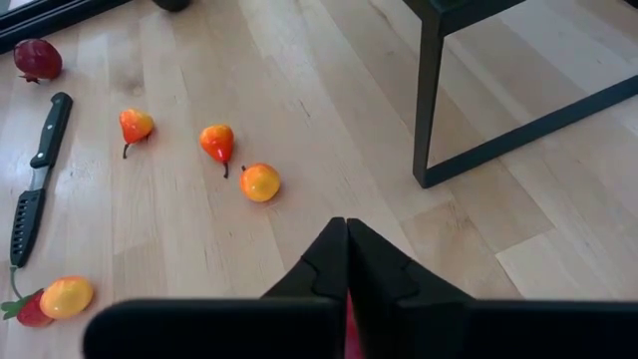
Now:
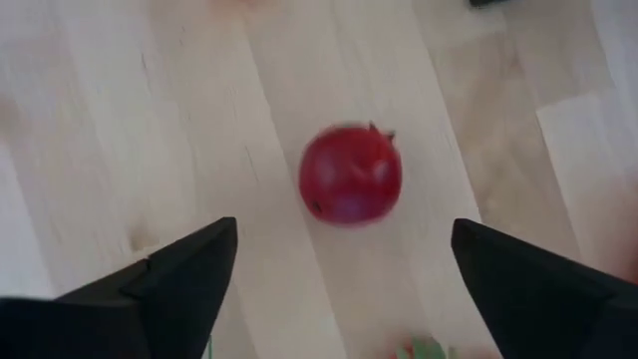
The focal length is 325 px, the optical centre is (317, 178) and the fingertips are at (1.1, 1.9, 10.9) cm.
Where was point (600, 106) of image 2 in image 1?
[550, 243]
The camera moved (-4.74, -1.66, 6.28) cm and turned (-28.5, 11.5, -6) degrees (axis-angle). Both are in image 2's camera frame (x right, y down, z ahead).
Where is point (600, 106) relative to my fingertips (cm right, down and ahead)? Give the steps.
In image 1: (550, 243)
Lens distortion: small
Corrected for the turn = (550, 243) rotated by (28.5, -11.5, 6) degrees = (465, 98)
Disparity in x = 465 - 600 = -135 px
Pixels from centre = 465 - 317 = 148 px
Depth = (focal length · move right - pixels from centre · move ahead) / disparity = (325 · (-4.74) - 148 · 6.28) / (-135) = (-1540.5 - 929.44) / (-135) = -2469.94 / (-135) = 18.3 cm
Right of the camera ≈ 16.2 cm
Down from the camera ≈ -4.1 cm
From the fingertips = (right, down, depth) - fingertips = (16.2, -4.1, 18.3) - (1.1, 1.9, 10.9) = (15.1, -6.0, 7.4) cm
Between the fingers? no
